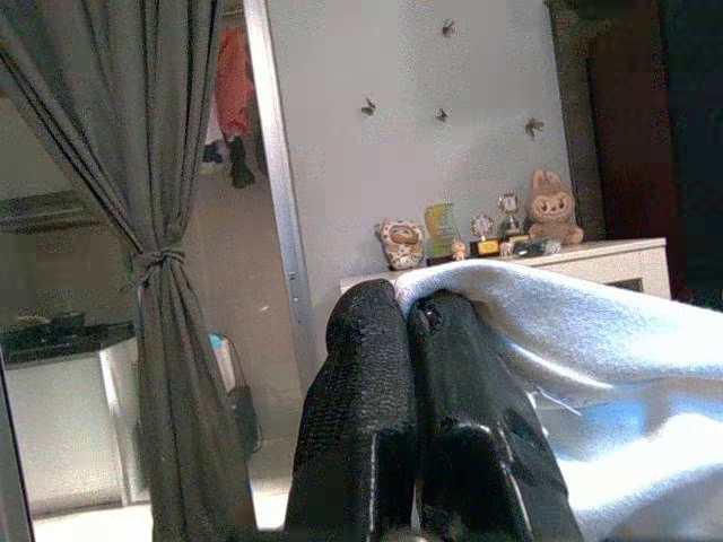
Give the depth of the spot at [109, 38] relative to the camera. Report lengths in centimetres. 117.1 centimetres
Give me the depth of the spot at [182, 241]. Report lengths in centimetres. 123.3 centimetres
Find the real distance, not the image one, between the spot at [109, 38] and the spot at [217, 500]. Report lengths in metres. 1.222 metres
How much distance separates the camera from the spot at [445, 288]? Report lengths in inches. 3.4 inches
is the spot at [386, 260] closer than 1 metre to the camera No
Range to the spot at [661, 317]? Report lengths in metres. 0.088 metres
